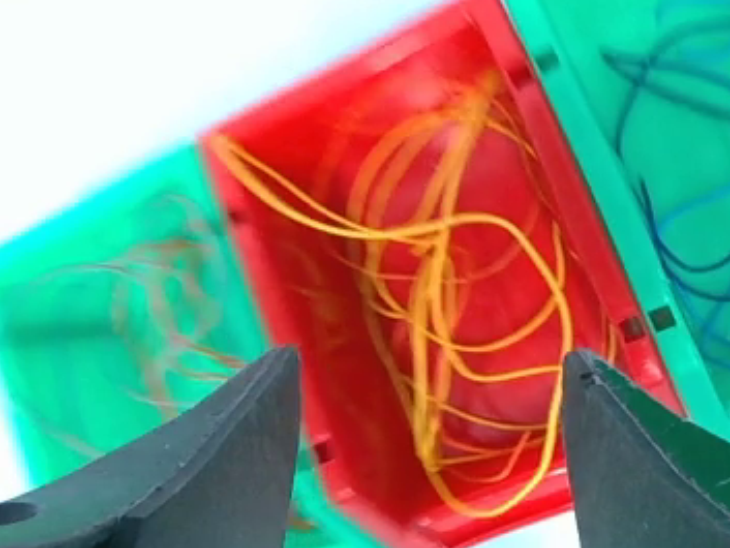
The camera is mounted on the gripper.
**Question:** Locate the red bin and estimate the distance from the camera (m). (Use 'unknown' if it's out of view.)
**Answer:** [282, 249], 0.303 m

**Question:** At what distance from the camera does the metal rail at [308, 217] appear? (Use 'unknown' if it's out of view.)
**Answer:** unknown

